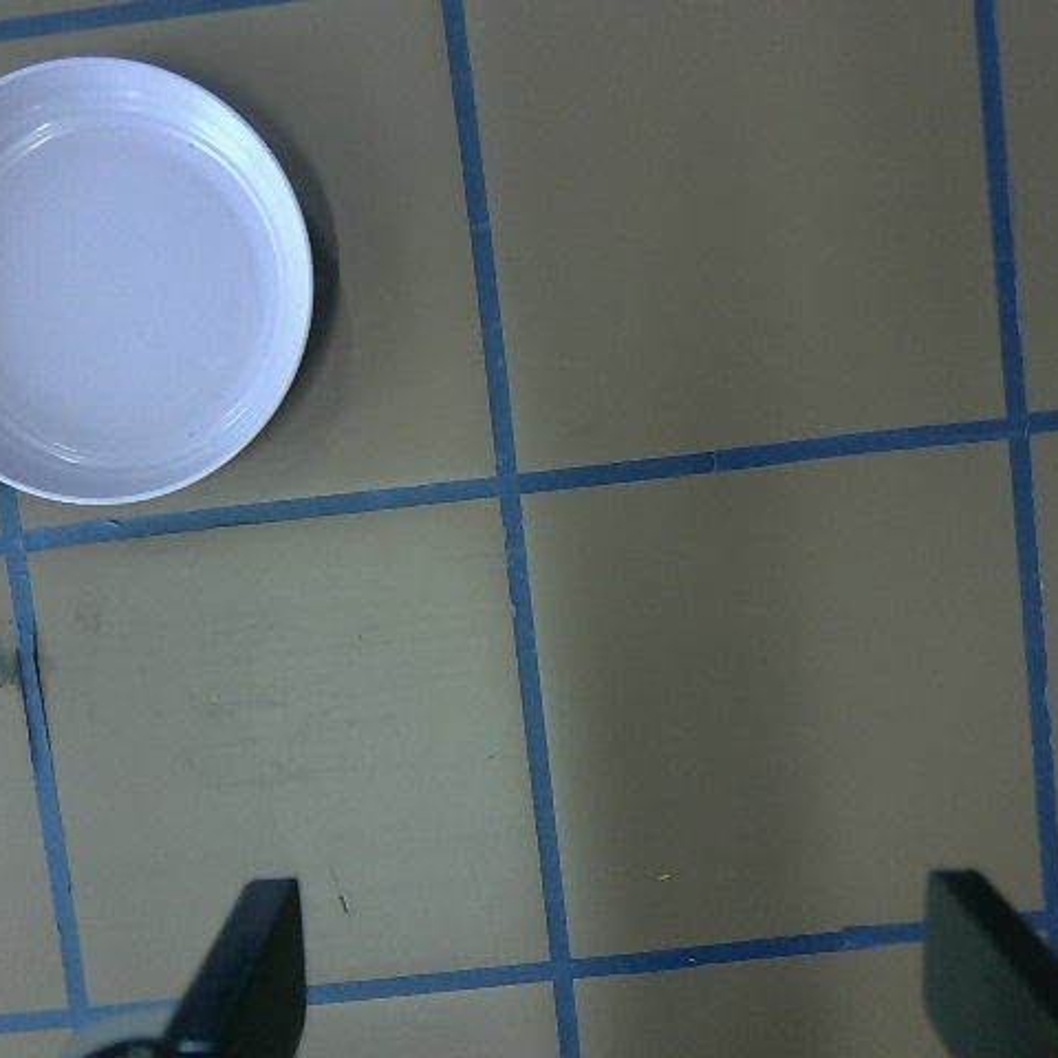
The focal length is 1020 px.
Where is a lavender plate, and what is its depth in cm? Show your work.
Location: (98, 276)
Edges: (93, 58), (93, 505)
Apparent span = 505 - 58 = 447 px
True span ~ 19.9 cm
Distance = focal length * true span / apparent span = 1020 * 19.9 / 447 = 45.4 cm
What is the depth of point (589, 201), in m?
0.47
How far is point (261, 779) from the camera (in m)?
0.49
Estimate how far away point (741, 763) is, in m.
0.49
